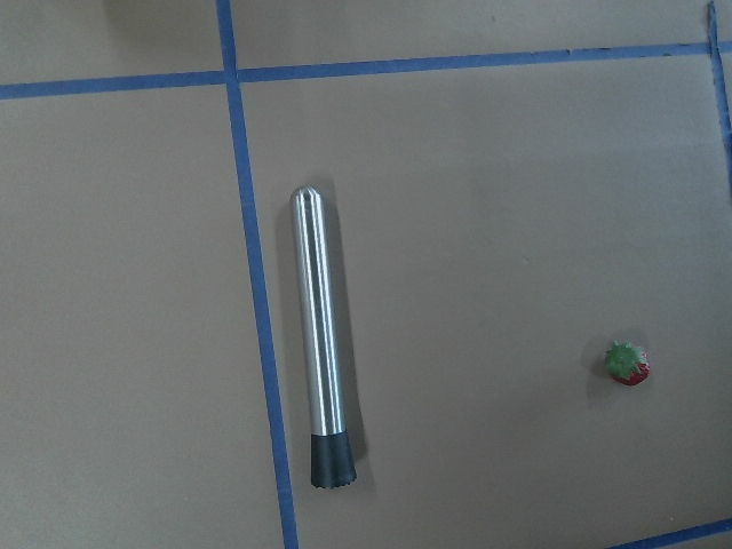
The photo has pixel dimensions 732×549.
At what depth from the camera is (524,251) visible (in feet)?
1.36

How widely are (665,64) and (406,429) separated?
36.5 centimetres

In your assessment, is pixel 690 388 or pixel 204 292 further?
pixel 690 388

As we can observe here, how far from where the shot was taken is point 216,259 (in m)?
0.38

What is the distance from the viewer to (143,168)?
37.2 cm

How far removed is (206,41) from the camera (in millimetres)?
381

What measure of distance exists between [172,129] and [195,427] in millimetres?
210

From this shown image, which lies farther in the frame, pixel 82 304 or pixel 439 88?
pixel 439 88

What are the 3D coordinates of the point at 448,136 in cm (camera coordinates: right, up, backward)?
(6.3, 10.8, -40.8)

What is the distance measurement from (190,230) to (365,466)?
0.21 m

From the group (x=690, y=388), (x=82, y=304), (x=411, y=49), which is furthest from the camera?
(x=690, y=388)

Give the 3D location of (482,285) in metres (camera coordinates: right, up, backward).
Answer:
(0.089, -0.006, -0.409)

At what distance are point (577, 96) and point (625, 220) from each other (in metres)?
0.11

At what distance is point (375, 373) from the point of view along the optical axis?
39.4cm

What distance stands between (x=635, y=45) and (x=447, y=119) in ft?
0.58

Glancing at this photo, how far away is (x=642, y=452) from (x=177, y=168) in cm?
41.9

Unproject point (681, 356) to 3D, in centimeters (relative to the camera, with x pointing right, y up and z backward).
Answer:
(25.7, -6.4, -43.4)

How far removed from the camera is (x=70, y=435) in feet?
1.18

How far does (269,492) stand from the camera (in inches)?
14.94

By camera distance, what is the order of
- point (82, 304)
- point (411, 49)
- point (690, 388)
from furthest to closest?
point (690, 388) → point (411, 49) → point (82, 304)

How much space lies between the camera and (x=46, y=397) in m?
0.36

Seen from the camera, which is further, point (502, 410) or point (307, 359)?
point (502, 410)

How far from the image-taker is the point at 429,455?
399mm
